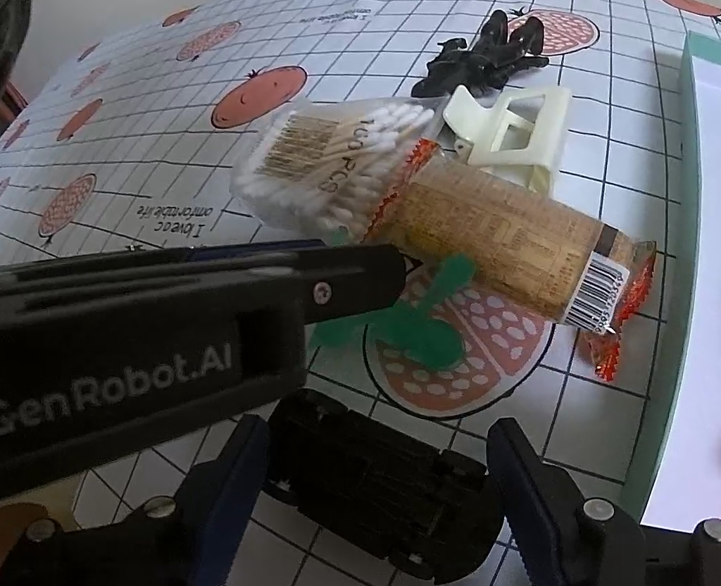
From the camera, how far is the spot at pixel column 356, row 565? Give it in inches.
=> Around 4.6 in.
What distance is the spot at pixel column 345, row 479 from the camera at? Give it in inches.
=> 4.2 in, roughly.
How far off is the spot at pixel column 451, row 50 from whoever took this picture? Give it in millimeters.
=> That's 194 mm.
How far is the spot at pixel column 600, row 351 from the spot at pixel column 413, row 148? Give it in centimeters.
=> Best guess: 9.8 cm.
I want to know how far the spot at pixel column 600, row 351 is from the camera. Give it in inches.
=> About 4.9 in.
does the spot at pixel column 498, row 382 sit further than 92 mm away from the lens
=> Yes
